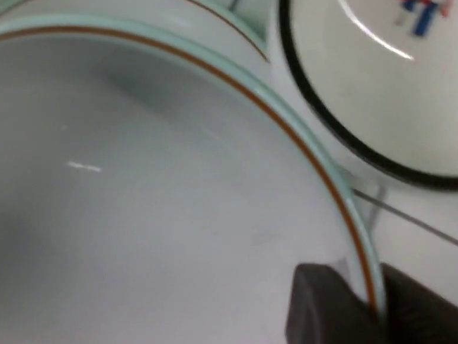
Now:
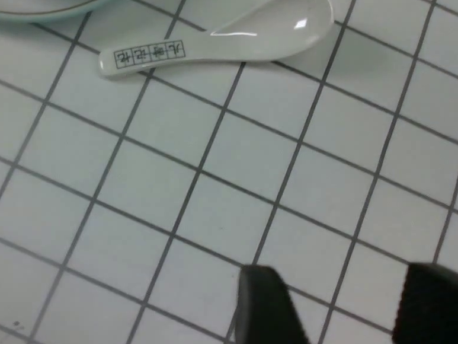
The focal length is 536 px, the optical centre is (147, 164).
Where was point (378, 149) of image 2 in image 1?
out of view
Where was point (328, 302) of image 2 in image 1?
out of view
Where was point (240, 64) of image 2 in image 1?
out of view
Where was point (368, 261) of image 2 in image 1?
out of view
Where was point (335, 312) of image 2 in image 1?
out of view
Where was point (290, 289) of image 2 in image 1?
out of view
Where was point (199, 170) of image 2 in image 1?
out of view
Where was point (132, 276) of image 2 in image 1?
out of view
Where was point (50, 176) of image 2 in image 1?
out of view
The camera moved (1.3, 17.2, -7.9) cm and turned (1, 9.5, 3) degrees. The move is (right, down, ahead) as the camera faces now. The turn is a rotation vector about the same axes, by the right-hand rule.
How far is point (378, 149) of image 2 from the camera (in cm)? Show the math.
Match in image 1: out of view, so can't triangulate
Estimated depth ~ 32.1 cm
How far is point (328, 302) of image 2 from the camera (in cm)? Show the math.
Match in image 1: out of view, so can't triangulate
Estimated depth ~ 30.0 cm
